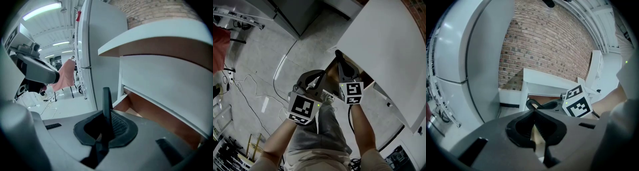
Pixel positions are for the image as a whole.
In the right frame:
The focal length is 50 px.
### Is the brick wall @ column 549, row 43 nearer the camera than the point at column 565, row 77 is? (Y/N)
Y

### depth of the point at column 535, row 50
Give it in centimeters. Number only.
65.1

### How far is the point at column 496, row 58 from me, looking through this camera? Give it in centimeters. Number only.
44.8

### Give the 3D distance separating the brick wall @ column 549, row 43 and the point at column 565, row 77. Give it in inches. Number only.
29.7

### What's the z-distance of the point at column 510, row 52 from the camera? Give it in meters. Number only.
0.595

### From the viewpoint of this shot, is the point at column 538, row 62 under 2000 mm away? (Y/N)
Y

